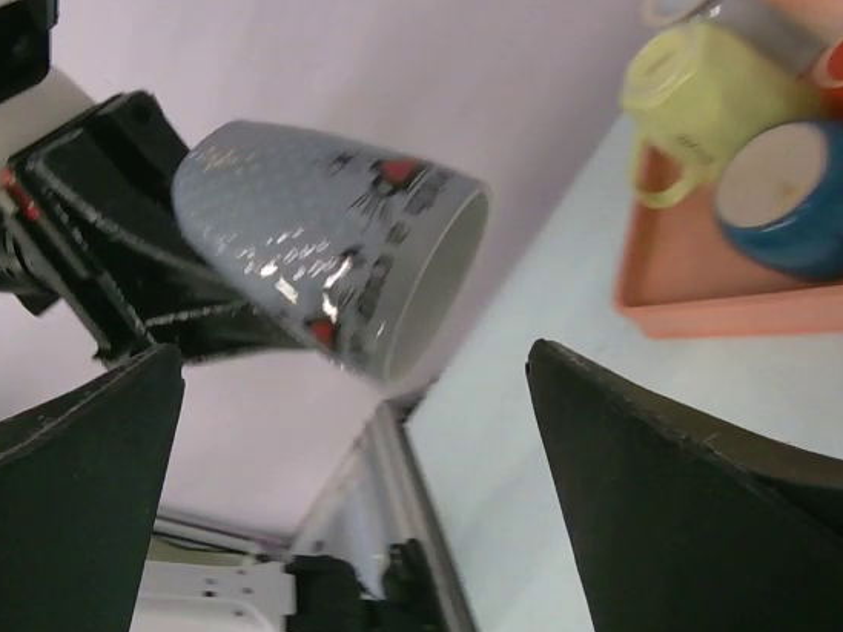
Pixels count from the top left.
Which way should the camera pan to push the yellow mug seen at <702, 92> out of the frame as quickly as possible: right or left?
left
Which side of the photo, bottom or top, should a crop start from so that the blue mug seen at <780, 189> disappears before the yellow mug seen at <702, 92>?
bottom
